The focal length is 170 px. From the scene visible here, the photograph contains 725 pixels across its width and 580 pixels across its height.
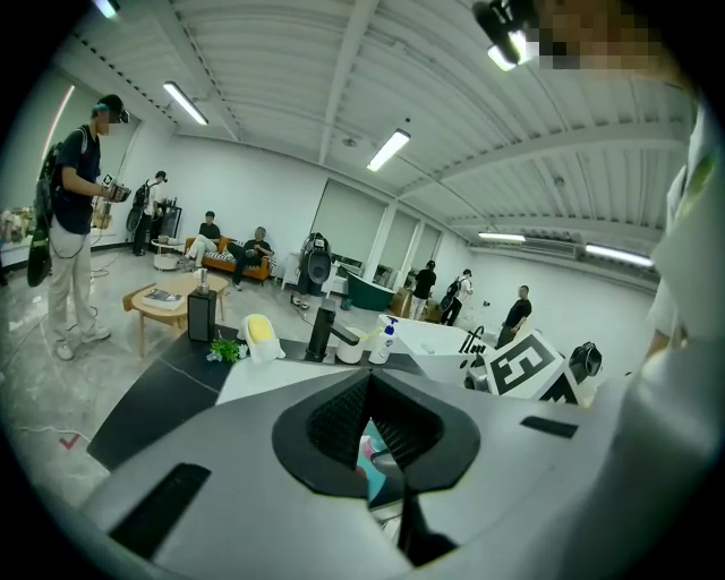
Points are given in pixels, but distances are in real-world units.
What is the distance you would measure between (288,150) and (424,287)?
12.619 ft

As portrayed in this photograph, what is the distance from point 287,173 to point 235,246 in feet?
5.791

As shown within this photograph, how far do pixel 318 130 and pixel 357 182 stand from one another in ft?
4.675

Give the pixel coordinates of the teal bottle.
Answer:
(375, 480)

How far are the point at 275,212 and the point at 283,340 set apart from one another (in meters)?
3.368

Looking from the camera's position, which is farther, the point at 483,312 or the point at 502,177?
the point at 483,312

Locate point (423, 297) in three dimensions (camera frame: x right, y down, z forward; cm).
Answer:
(119.8, 20.0, 341.8)

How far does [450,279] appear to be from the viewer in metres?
4.551

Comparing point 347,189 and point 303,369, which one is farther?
point 347,189

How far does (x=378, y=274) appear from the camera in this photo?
4111mm

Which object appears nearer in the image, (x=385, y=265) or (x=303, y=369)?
(x=303, y=369)

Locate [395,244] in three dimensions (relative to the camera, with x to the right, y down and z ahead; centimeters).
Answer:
(75.1, -106.0, 404.6)

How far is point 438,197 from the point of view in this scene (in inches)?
122.41

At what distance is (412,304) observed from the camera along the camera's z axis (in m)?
3.527

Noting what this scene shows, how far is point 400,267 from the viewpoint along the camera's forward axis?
166.74 inches

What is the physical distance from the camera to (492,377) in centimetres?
12.8

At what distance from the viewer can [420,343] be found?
4.349 feet

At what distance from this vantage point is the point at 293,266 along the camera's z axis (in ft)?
9.843
